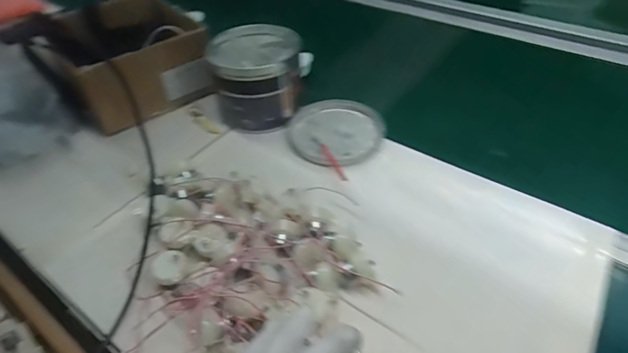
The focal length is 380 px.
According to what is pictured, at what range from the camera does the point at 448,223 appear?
0.418 metres

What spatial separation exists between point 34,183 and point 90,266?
16.5 centimetres

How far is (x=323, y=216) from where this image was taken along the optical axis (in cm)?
39.9

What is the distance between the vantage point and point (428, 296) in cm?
36.4

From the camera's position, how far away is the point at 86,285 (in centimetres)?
43.3

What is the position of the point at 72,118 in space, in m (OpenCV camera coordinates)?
(-0.360, -0.087, 0.570)

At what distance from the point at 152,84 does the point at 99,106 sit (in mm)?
82

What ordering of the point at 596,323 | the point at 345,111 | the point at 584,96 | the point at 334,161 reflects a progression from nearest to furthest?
the point at 596,323, the point at 334,161, the point at 345,111, the point at 584,96

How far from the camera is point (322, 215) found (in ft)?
1.309

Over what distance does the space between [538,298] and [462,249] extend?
0.257 ft

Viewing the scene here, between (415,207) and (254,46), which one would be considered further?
(254,46)

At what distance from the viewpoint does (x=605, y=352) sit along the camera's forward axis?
317 millimetres

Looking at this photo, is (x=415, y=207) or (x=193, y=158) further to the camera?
(x=193, y=158)

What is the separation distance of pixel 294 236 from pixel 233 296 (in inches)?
3.40

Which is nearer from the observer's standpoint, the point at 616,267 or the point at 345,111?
the point at 616,267

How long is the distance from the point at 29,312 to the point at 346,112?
0.481 meters

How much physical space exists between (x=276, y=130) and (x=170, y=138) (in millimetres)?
143

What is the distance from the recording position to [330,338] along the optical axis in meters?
0.269

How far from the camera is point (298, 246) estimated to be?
361 mm

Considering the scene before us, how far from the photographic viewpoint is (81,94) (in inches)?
20.83

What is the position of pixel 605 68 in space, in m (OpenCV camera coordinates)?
(0.565, -0.210, 0.741)

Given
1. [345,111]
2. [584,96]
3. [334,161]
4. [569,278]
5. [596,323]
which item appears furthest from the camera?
[584,96]

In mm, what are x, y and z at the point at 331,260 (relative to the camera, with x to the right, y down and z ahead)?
(16, 78, 356)
